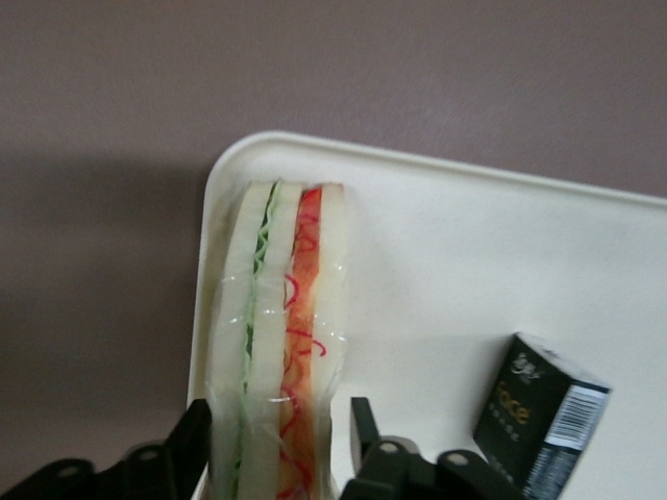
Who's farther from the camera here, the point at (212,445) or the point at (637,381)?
The point at (637,381)

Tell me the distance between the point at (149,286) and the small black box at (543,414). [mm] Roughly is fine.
Around 211 millimetres

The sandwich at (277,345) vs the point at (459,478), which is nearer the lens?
The point at (459,478)

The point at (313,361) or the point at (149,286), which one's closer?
The point at (313,361)

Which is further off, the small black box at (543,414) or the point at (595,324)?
The point at (595,324)

